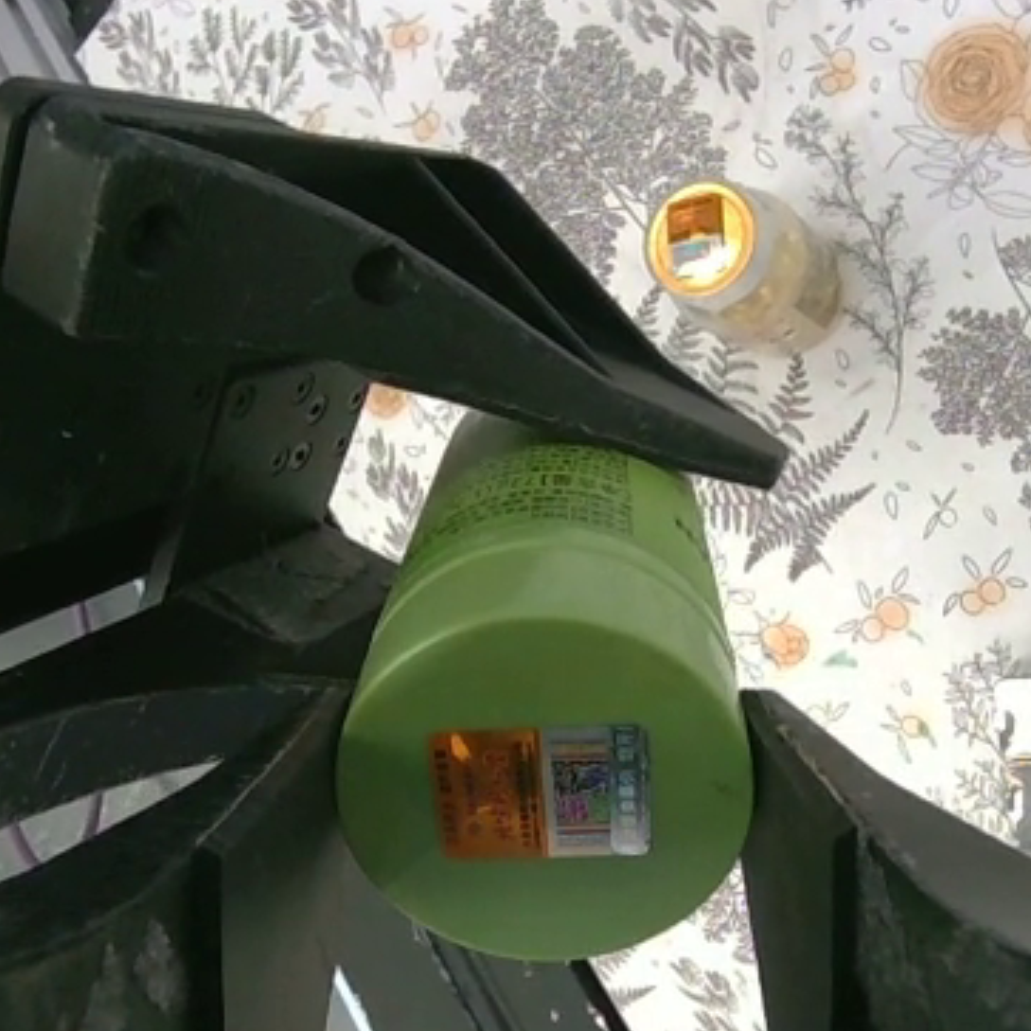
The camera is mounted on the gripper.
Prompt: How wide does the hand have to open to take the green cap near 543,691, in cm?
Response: roughly 4.8 cm

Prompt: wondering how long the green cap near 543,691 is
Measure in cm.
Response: Roughly 7.4 cm.

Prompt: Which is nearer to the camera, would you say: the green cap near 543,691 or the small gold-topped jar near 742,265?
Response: Looks like the green cap.

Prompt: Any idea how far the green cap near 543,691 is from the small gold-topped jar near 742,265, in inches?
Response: I'd say 10.2 in.

